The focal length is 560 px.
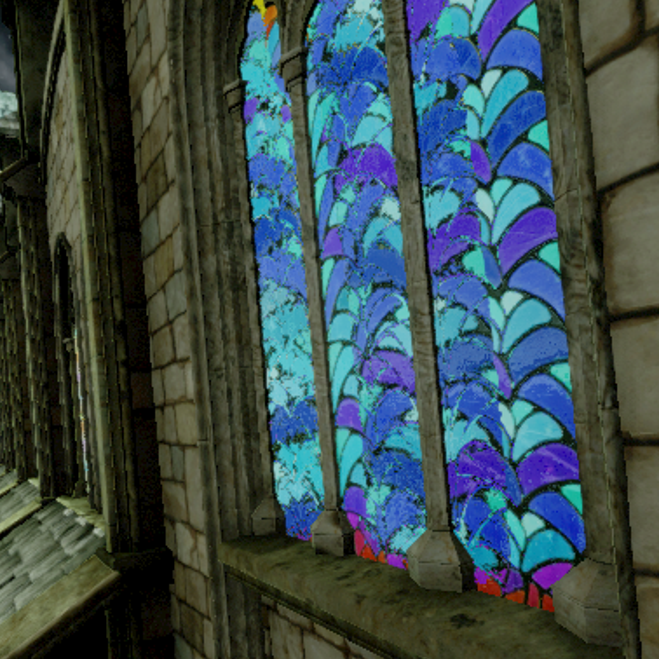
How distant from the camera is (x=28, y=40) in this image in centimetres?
1073

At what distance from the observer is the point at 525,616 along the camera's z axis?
2.25 meters

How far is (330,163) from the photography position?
5833 mm

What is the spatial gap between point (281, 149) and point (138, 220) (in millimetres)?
1533

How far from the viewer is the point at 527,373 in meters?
22.9

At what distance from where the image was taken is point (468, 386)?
2520cm

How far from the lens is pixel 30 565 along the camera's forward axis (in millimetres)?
6271

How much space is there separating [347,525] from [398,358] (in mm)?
23427

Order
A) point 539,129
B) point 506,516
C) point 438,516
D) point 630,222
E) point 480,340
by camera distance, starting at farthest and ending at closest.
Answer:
point 480,340
point 506,516
point 539,129
point 438,516
point 630,222

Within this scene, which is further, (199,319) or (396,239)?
(396,239)

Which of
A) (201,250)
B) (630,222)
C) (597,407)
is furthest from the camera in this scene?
(201,250)

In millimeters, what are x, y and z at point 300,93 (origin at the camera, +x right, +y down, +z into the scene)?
(-214, -1476, 3835)

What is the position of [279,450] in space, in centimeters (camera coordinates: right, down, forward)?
(-41, 99, 440)

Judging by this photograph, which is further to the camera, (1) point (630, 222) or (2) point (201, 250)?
(2) point (201, 250)

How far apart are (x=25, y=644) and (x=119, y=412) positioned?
6.90ft

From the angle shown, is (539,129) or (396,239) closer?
(539,129)

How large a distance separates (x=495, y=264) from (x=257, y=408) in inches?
762

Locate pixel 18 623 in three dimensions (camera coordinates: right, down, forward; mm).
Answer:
(-2787, 2629, 4381)

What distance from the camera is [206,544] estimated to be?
410 centimetres

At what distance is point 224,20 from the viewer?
4684 mm

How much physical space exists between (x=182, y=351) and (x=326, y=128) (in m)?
2.74

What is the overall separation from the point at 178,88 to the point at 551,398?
20.8 meters

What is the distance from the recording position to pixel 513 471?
21137 mm
